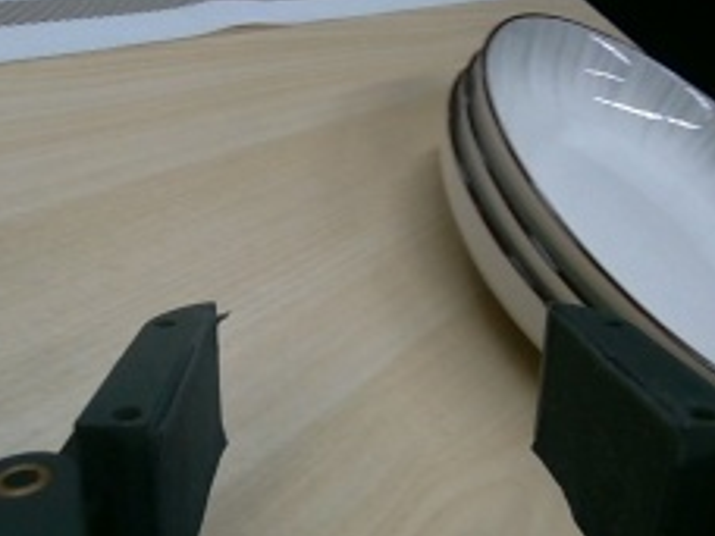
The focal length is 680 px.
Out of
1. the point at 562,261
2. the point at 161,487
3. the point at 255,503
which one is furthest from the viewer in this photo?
the point at 562,261

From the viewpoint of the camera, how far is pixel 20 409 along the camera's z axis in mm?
131

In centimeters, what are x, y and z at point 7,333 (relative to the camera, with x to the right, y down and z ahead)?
(-7.4, 1.4, 14.0)

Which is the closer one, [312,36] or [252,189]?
[252,189]

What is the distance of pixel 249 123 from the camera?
0.225m

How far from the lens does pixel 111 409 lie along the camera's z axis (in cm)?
7.1

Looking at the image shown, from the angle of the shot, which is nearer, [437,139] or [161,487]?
[161,487]

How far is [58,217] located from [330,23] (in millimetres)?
168

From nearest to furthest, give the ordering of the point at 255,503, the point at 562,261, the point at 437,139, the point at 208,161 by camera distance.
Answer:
1. the point at 255,503
2. the point at 562,261
3. the point at 208,161
4. the point at 437,139

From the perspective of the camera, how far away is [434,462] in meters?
0.173

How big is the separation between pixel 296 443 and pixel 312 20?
0.633ft

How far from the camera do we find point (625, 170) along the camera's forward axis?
28.4cm

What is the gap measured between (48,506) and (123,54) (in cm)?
18.4

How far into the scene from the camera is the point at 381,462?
165mm

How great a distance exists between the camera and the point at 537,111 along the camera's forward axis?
0.266 meters

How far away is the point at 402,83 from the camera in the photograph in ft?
0.955

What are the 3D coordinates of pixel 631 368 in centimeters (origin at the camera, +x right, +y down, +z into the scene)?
(3.2, 1.2, 8.1)

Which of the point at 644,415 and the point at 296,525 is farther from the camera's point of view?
the point at 296,525

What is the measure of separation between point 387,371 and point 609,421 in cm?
10.7

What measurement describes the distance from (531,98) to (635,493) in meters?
0.212

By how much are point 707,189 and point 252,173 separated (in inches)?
7.68

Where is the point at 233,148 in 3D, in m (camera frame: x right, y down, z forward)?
(-0.039, -0.037, 0.212)

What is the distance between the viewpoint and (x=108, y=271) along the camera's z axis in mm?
162
